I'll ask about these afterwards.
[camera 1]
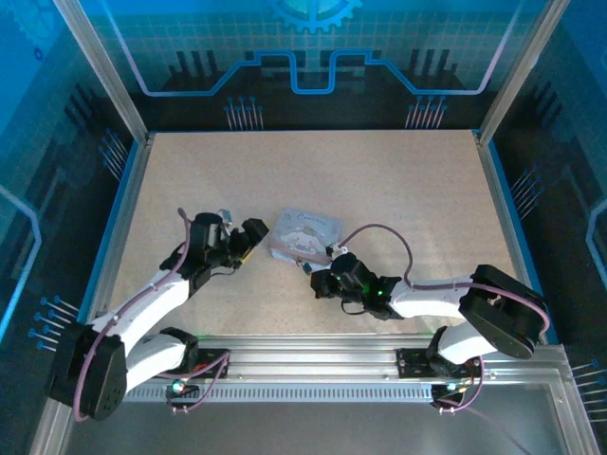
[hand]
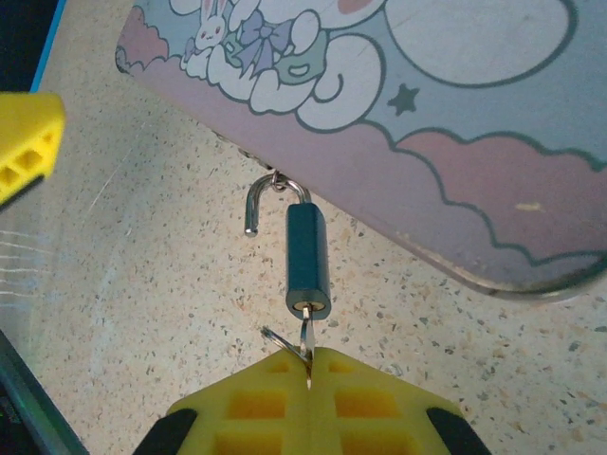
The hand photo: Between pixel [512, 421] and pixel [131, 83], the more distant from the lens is pixel [131, 83].
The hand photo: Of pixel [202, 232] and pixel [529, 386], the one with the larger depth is pixel [202, 232].
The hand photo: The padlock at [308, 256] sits 89 millimetres from the camera.
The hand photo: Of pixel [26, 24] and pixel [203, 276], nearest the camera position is pixel [203, 276].
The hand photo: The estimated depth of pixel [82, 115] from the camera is 362 millimetres.
